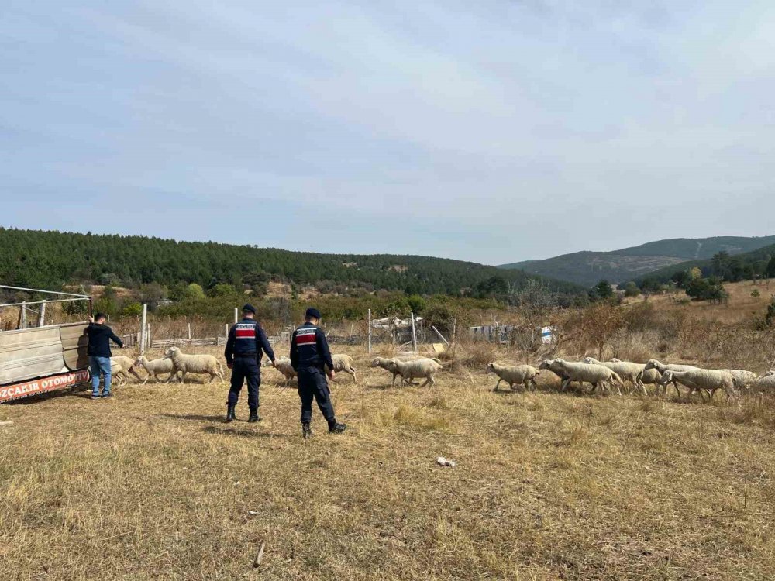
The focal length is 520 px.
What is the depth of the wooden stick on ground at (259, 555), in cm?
402.0
